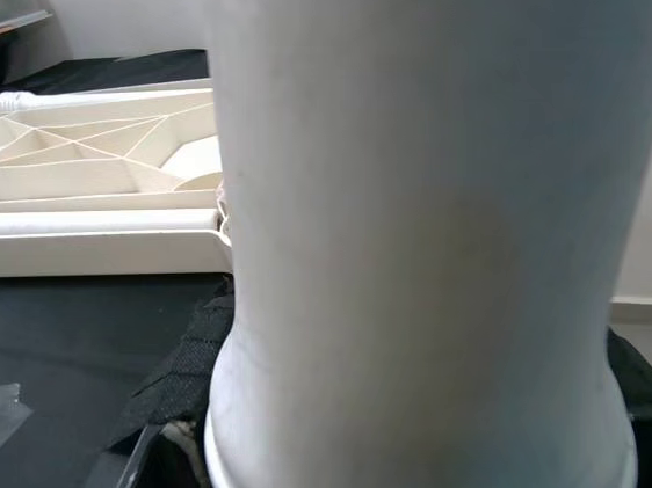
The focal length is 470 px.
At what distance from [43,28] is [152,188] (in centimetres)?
72.0

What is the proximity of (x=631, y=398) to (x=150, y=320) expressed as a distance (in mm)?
272

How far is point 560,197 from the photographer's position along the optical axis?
0.053 meters

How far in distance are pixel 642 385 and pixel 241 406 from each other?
0.193 ft

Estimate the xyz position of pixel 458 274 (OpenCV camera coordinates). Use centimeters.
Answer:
(1.6, 0.4, 5.6)

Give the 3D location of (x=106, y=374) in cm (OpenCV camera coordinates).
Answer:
(-11.9, 7.1, 26.2)

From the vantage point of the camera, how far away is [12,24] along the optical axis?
0.827 metres

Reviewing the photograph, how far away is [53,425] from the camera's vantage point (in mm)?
239

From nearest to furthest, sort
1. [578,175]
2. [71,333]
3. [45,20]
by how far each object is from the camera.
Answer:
[578,175], [71,333], [45,20]

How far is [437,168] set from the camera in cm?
5.2

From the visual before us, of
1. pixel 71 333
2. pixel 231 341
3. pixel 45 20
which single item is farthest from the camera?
pixel 45 20

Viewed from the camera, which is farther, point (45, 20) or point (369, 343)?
point (45, 20)

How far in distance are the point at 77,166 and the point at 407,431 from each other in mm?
446

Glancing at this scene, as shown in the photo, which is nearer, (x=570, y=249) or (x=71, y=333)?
(x=570, y=249)

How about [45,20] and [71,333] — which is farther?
[45,20]

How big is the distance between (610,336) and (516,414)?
27 mm

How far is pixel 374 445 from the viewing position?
63 mm

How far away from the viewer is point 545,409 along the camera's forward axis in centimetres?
6.2

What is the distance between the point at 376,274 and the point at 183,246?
278 mm

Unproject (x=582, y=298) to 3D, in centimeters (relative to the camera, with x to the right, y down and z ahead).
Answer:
(3.4, 0.7, 6.0)

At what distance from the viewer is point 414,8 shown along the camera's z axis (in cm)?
4.6

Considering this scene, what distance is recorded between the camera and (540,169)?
0.051m

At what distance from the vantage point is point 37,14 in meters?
0.875
